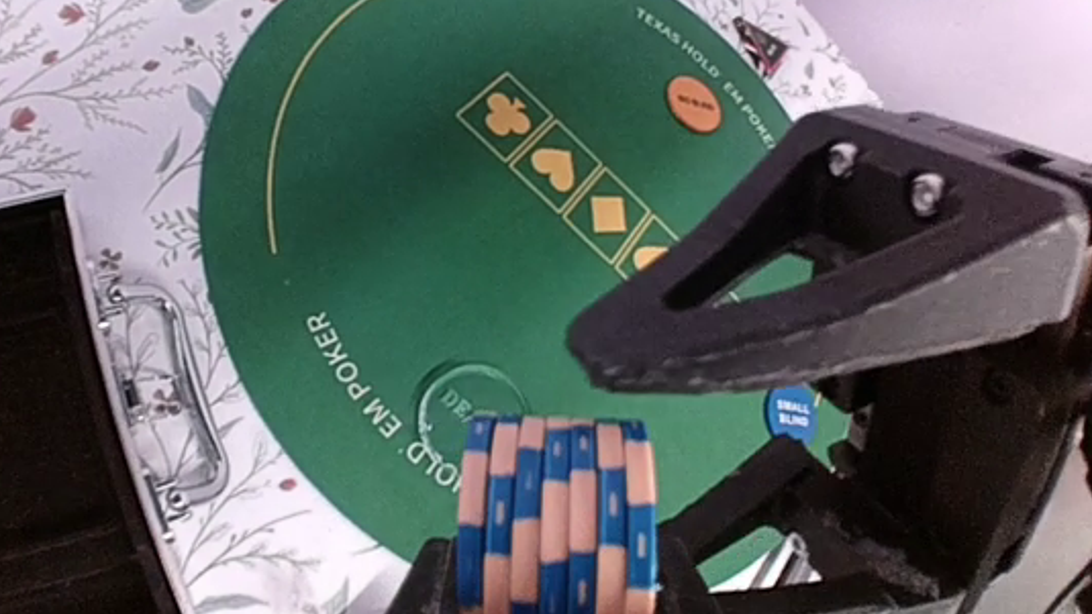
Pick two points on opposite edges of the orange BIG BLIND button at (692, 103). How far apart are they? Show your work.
True size ≈ 5.1 cm
Endpoints: (671, 82), (717, 128)
Apparent size = sqrt((717 - 671)^2 + (128 - 82)^2) = 65 px
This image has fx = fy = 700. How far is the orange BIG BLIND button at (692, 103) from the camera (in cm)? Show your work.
Depth = focal length * true size / apparent size = 700 * 5.1 / 65 = 54.9 cm
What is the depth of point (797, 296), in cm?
9.3
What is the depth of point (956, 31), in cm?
65.6
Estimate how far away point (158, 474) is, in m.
0.267
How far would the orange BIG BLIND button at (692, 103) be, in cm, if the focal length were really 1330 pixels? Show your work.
Depth = focal length * true size / apparent size = 1330 * 5.1 / 65 = 104.4 cm
